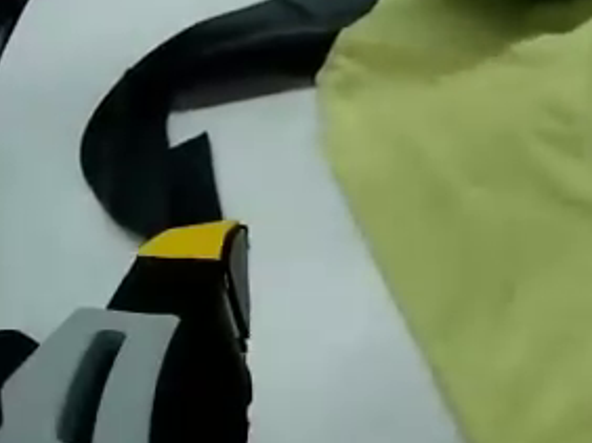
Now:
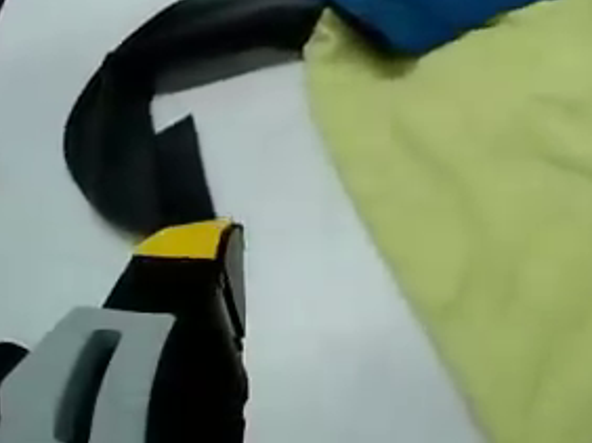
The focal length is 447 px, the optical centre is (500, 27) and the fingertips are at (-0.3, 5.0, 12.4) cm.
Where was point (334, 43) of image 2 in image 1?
[346, 71]
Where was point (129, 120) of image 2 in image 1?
[144, 134]
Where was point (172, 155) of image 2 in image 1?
[186, 169]
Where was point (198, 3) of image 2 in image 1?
[216, 27]
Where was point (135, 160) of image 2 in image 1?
[149, 172]
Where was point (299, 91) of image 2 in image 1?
[310, 115]
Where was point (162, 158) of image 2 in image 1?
[176, 172]
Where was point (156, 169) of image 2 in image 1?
[169, 181]
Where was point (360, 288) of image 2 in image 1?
[359, 305]
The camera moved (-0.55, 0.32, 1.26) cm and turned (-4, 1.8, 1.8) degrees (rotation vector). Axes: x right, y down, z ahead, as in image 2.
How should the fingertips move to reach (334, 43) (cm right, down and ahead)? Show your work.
Match in image 1: (346, 71)
Lens distortion: small
Corrected for the turn = (346, 71) rotated by (4, -1.8, -1.8) degrees = (332, 45)
Shift in x = 332 − 334 = -2 px, too small to triangulate
Estimated depth ≈ 25.5 cm
Right of the camera ≈ -10.0 cm
Down from the camera ≈ 0.9 cm
Offset = (right, down, depth) − fingertips = (-10.0, 0.9, 25.5) − (-0.3, 5.0, 12.4) = (-9.7, -4.1, 13.1) cm
Between the fingers? no
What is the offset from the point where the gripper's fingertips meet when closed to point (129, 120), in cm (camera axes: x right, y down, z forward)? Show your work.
Match in image 1: (144, 134)
Lens distortion: too large to triangulate
Estimated depth ≈ 19.0 cm
Right of the camera ≈ -21.8 cm
Down from the camera ≈ 5.5 cm
Offset = (right, down, depth) − fingertips = (-21.8, 5.5, 19.0) − (-0.3, 5.0, 12.4) = (-21.5, 0.5, 6.6) cm
Between the fingers? no
